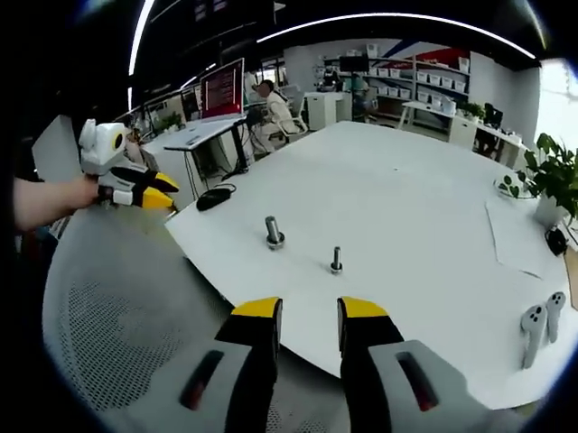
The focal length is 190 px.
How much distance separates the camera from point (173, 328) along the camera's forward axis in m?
0.241

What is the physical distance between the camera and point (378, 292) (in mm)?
270

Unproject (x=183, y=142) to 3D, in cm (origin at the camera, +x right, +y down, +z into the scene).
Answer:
(-43.5, -26.6, 56.9)

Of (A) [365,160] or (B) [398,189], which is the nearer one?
(B) [398,189]

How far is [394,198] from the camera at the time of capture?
45.4 centimetres

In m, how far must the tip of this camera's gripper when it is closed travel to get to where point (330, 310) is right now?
0.162

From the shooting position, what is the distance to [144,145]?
2303 mm

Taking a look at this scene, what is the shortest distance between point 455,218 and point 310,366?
1.506ft

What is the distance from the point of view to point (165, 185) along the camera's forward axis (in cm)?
25.3

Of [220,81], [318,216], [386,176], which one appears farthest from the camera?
[220,81]

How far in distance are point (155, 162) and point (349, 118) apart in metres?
3.828

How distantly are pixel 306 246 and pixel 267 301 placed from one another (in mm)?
270

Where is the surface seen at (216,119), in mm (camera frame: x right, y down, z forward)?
(-380, -425, 710)

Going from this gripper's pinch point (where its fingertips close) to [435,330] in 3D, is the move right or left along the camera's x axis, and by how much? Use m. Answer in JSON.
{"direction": "right", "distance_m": 0.192}

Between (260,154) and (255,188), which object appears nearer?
(255,188)

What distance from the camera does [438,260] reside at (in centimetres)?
29.2

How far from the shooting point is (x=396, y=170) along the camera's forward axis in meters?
0.566

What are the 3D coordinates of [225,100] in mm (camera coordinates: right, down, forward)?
(-316, -474, 639)

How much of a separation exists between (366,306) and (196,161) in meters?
2.503

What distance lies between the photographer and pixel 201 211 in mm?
498

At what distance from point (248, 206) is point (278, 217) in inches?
4.12

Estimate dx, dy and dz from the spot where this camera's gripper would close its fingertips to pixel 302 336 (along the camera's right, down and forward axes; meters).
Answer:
(-0.010, 0.118, 0.104)

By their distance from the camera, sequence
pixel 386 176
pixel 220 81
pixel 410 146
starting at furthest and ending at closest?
pixel 410 146 > pixel 220 81 > pixel 386 176

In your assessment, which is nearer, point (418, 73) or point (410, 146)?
point (410, 146)

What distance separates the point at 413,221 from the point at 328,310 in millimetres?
278

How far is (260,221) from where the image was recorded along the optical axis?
43.5 cm

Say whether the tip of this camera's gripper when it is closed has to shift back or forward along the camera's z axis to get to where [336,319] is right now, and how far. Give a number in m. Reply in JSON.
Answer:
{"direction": "forward", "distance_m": 0.119}
